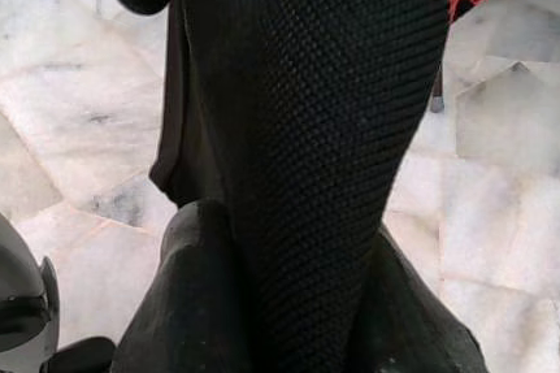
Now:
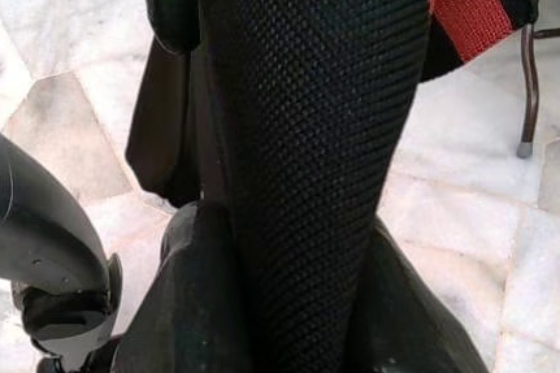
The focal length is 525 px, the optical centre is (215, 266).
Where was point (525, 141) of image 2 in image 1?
[436, 95]
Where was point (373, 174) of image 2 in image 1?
on the gripper
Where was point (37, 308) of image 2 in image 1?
out of view
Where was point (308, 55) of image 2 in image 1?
on the gripper
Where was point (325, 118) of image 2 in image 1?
on the gripper
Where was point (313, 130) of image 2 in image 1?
on the gripper
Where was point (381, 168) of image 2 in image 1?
on the gripper
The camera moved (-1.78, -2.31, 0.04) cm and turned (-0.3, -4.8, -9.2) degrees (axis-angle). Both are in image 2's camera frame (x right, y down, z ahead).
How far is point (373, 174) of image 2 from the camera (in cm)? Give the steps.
In image 1: it moves with the camera, so can't triangulate
Depth ≈ 5.7 cm
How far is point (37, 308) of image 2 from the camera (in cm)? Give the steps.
In image 1: out of view, so can't triangulate
Depth ≈ 45.1 cm
